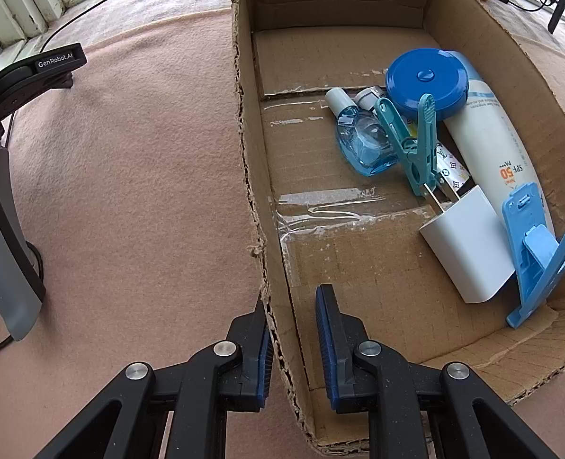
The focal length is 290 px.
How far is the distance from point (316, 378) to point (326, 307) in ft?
0.144

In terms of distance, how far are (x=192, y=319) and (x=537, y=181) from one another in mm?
205

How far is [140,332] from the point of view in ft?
0.443

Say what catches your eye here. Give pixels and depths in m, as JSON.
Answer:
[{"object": "light blue clip stand", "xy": [541, 253], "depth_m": 0.097}, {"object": "teal clothespin", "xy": [408, 144], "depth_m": 0.134}, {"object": "open cardboard box", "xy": [390, 291], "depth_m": 0.131}, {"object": "small blue bottle", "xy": [366, 144], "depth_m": 0.143}, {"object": "blue round case", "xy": [427, 82], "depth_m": 0.132}, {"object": "white sunscreen tube", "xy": [494, 148], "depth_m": 0.123}]

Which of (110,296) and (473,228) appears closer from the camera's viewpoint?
(473,228)

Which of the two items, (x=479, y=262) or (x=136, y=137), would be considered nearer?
(x=479, y=262)

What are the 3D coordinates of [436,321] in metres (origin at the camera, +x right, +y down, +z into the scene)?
(0.076, 0.047, 0.126)

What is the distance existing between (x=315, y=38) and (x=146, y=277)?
20.1 cm

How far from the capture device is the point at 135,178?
0.161 meters

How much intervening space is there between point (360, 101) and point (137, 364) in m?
0.166

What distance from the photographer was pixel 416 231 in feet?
0.457

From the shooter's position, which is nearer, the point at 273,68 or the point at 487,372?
the point at 487,372

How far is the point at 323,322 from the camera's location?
9.9 cm

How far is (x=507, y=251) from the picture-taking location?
11.0 cm

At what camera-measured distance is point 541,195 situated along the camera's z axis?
11.5cm

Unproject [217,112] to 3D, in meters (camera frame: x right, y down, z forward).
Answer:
(-0.043, -0.074, 0.173)

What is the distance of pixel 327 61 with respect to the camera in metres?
0.177

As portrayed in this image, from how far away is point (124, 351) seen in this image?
132mm
